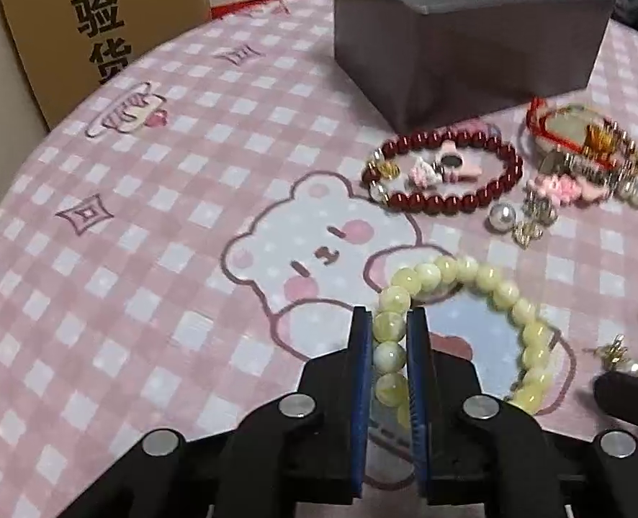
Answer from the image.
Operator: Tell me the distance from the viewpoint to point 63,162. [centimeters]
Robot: Approx. 21.2 cm.
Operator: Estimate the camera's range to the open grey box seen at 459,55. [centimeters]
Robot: Approx. 17.6 cm.
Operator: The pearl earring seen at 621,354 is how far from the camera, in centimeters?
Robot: Approx. 13.1 cm.
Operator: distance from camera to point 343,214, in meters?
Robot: Approx. 0.180 m.
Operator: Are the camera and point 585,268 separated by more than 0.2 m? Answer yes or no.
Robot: No.
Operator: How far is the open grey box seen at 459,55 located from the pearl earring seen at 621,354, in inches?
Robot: Approx. 5.6 in.
